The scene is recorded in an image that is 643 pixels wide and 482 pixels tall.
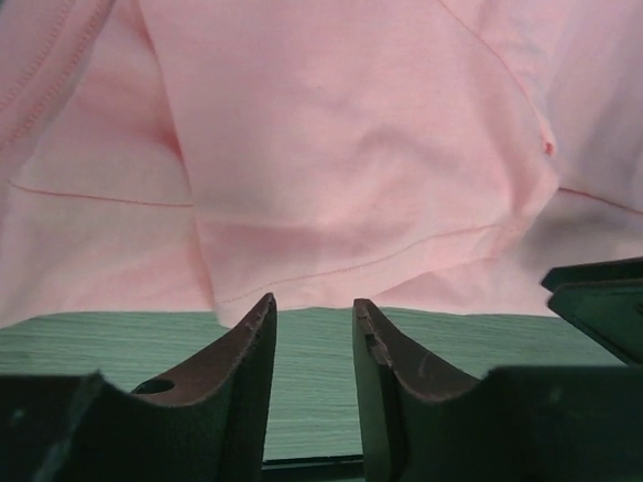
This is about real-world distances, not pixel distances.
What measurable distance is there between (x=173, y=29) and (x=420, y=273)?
16.0 cm

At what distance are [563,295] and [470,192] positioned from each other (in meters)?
0.07

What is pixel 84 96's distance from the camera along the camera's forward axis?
0.14m

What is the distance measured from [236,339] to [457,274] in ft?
0.57

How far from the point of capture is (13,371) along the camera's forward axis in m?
0.17

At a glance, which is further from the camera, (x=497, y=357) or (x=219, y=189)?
(x=497, y=357)

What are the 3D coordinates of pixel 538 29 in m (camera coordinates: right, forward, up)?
(0.104, 0.206, 0.101)

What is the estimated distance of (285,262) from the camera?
18.1cm

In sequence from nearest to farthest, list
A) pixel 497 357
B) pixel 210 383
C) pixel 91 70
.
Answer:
1. pixel 210 383
2. pixel 91 70
3. pixel 497 357

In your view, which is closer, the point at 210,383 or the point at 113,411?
the point at 113,411

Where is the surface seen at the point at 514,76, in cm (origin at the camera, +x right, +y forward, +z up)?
(9.4, 20.9, 8.0)

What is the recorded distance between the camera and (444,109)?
0.667 ft

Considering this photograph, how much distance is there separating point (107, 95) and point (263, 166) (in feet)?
0.20

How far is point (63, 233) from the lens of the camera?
0.15m

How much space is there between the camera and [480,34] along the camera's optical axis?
0.19 meters

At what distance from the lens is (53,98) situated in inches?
5.60

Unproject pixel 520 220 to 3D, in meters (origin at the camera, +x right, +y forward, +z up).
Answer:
(0.113, 0.245, 0.012)

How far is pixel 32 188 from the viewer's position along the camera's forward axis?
0.474 ft

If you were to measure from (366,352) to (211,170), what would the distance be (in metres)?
0.11

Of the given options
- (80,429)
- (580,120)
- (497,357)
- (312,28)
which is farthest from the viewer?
(497,357)

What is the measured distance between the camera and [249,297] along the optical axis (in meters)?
0.18

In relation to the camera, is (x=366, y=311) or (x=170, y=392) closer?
(x=170, y=392)

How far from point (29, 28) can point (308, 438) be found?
0.23m
